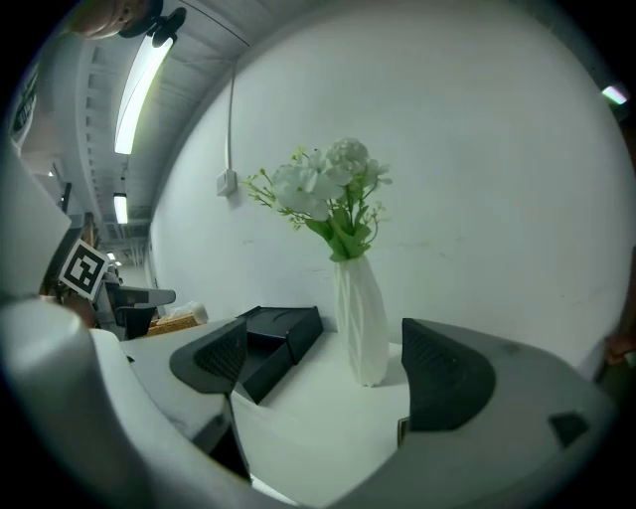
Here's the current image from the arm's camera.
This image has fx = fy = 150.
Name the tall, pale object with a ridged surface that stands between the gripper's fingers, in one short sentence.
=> It is a white vase.
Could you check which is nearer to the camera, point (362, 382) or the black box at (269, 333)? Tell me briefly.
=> Closer: point (362, 382)
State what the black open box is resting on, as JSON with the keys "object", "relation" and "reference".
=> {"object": "black open box", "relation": "on", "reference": "white table"}
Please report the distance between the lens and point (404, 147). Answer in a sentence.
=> That's 27.0 cm.
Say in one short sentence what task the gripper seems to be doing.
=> The gripper seems to be reaching with open jaws to grasp something on the white table.
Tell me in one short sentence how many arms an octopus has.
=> An octopus has eight arms.
